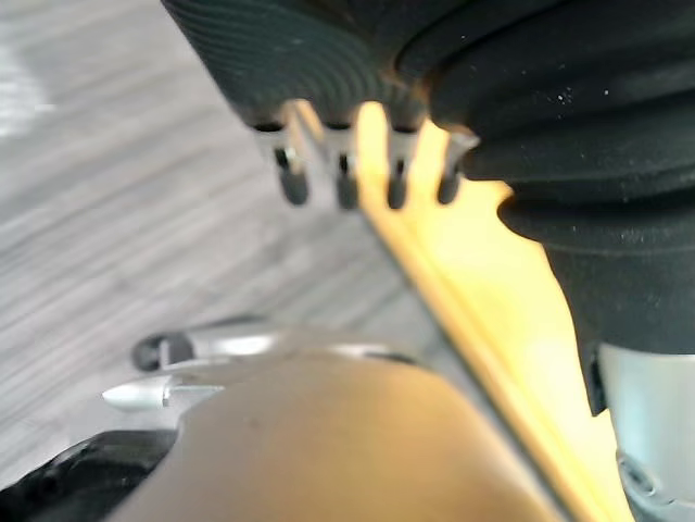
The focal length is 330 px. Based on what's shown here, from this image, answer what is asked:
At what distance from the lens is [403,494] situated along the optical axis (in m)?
0.09

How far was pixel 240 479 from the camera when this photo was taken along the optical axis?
0.271ft

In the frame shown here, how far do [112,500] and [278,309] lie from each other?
405 mm

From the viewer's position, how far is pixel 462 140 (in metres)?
0.08

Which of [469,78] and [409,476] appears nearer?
[469,78]

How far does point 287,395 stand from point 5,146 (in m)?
0.66

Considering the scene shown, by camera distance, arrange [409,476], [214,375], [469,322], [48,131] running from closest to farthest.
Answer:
[409,476]
[214,375]
[469,322]
[48,131]

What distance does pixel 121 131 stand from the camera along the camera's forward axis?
1.705ft

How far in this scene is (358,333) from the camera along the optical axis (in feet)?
1.76

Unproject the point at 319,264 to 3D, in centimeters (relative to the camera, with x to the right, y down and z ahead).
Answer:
(-6.3, -1.0, 54.5)

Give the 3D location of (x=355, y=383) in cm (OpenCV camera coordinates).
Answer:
(-0.1, 3.9, 11.5)

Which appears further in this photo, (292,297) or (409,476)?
(292,297)

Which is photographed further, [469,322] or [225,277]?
[225,277]

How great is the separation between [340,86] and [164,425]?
16.8cm

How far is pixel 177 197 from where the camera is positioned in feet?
1.70

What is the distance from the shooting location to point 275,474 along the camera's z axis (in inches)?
3.37

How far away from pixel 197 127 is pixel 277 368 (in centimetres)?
55.4

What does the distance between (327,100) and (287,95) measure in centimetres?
1.2

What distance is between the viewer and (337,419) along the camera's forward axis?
99 mm

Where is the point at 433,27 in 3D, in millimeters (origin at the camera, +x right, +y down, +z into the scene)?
(14, -44, 60)

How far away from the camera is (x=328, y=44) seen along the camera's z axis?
7.7 cm

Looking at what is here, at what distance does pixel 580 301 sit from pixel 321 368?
0.09 m

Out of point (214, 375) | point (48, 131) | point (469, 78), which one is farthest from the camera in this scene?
point (48, 131)
